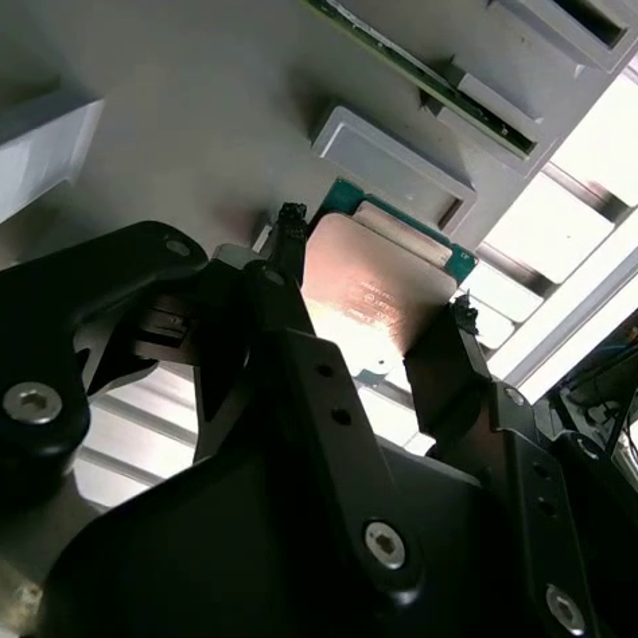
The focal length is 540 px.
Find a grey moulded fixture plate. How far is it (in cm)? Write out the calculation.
Pixel: (385, 167)
Endpoints: (322, 127), (466, 217)
Size in the image = sqrt((466 - 322)**2 + (217 - 127)**2) = 170 px
Actual size ~ 5.8 cm
Depth = focal length * actual size / size in the image = 540 * 5.8 / 170 = 18.4 cm
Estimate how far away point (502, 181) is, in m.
0.191
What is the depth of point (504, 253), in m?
0.216
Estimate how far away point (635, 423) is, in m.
1.210
